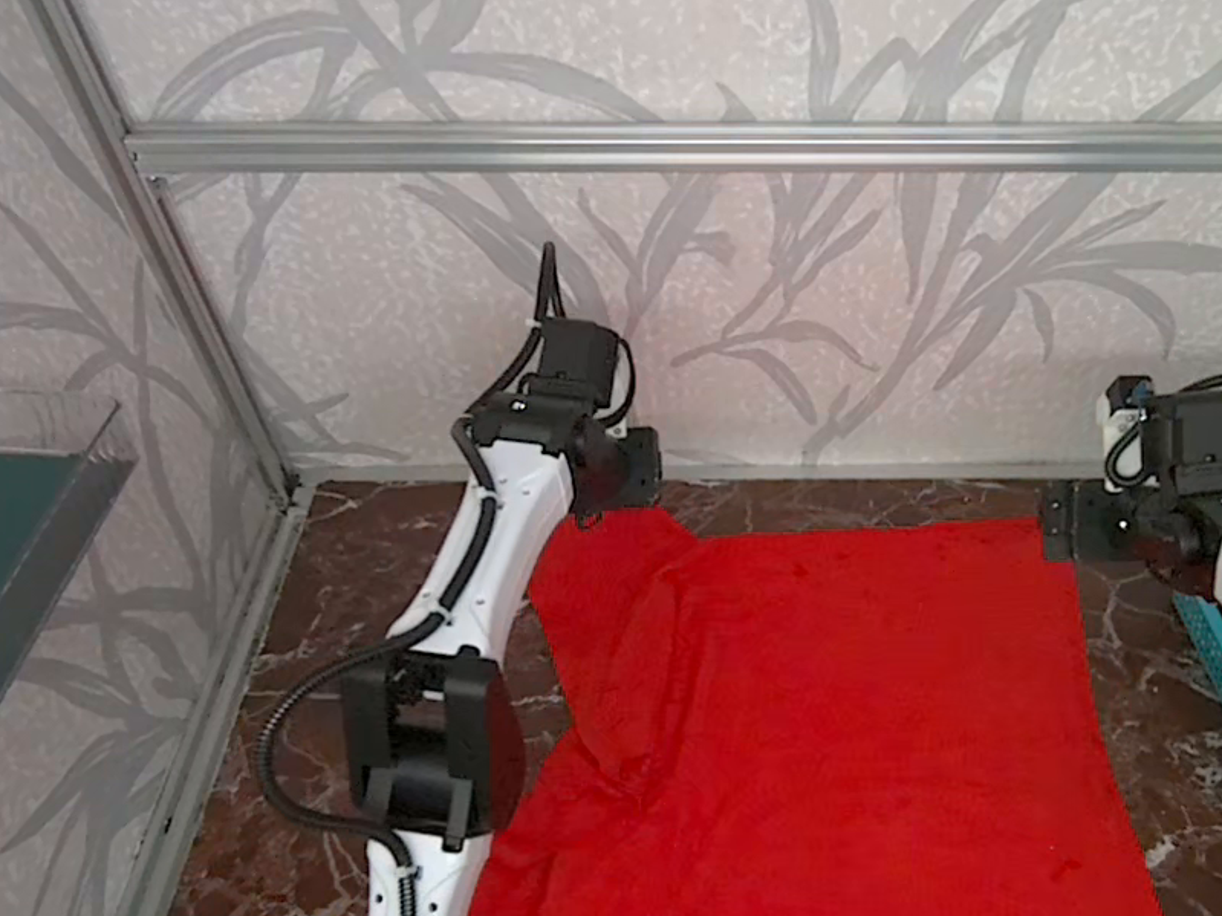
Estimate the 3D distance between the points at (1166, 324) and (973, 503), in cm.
26.6
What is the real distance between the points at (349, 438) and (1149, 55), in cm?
88.7
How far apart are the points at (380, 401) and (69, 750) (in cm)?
46.7
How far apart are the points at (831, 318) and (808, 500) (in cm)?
20.0
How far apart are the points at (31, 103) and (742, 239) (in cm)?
58.4
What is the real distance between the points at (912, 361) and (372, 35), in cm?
58.6
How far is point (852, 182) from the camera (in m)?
1.028
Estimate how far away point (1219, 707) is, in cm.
104.5
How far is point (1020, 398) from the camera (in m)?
1.225
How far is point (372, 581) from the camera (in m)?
1.150
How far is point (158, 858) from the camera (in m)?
0.991
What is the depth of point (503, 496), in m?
0.749
